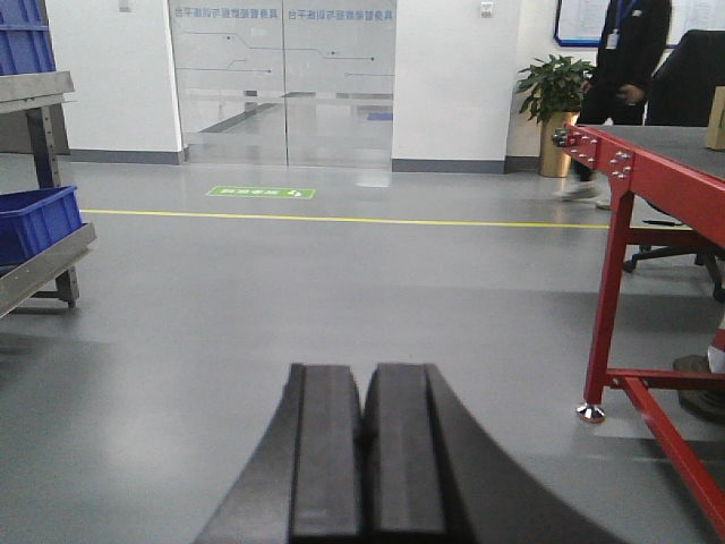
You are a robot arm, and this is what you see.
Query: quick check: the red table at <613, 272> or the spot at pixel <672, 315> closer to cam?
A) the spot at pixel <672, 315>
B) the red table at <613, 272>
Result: B
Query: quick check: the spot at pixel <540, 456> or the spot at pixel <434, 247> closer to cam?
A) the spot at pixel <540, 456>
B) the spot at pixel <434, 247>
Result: A
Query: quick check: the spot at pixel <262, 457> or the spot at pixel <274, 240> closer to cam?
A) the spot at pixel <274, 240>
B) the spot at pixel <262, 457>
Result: B
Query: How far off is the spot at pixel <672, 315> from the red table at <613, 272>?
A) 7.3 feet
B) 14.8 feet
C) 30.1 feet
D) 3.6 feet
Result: D
